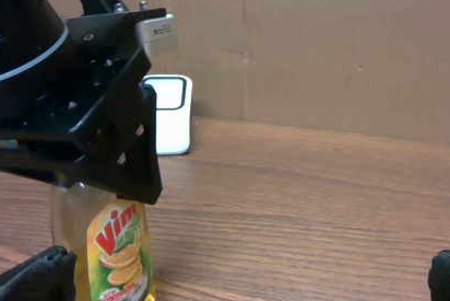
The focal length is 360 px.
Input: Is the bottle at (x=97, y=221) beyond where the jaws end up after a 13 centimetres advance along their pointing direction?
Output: no
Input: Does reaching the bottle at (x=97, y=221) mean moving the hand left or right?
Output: left
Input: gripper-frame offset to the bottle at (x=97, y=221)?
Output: left: 9.6 centimetres, down: 5.9 centimetres, forward: 9.4 centimetres
